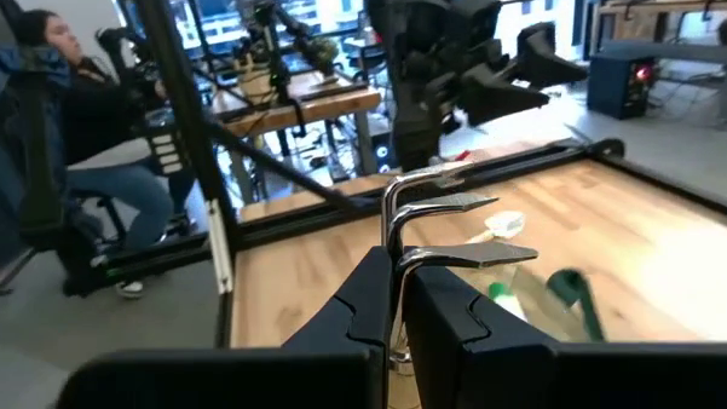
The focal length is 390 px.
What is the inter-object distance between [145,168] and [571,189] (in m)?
1.977

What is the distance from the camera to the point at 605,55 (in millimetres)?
3277

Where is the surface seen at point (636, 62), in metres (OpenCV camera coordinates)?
(2.206, -1.146, 3.103)

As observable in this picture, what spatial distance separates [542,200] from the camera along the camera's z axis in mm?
697

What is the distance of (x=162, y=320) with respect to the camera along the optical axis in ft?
6.018

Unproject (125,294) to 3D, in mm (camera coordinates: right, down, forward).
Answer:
(-1221, 461, 2014)

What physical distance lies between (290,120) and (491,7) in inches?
52.09

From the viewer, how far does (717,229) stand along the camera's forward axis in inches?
21.69

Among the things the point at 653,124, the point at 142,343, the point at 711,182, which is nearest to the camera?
the point at 142,343

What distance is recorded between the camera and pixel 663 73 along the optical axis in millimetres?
3273

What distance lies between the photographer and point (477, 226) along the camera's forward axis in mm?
656

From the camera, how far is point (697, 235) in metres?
0.545

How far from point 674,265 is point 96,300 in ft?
7.920

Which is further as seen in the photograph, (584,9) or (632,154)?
(584,9)

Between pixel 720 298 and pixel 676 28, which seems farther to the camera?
pixel 676 28

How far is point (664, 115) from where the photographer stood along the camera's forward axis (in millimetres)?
3190

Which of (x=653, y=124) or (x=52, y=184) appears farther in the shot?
(x=653, y=124)

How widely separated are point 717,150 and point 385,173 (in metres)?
2.884

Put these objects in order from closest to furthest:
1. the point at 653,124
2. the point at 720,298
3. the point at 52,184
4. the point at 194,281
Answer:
the point at 720,298
the point at 52,184
the point at 194,281
the point at 653,124

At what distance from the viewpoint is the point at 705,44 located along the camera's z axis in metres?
2.867

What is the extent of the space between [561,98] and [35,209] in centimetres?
443.6

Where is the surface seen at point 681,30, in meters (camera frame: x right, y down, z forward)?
(2.601, -1.417, 3.136)
